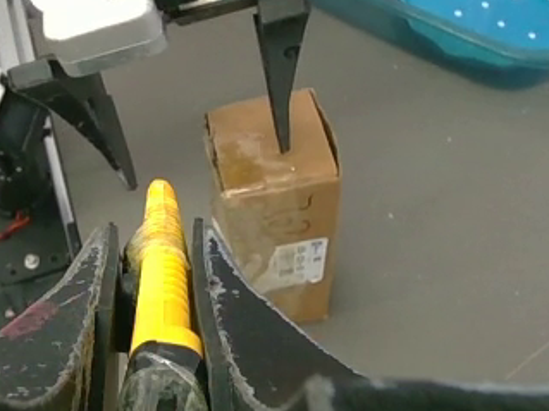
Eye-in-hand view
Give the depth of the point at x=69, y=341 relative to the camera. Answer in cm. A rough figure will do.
About 8 cm
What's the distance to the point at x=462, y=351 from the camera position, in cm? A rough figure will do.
About 60 cm
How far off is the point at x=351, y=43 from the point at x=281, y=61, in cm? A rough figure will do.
About 45 cm
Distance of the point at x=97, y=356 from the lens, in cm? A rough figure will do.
About 8 cm
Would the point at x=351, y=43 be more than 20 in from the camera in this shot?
Yes
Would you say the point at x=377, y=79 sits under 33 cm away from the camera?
No
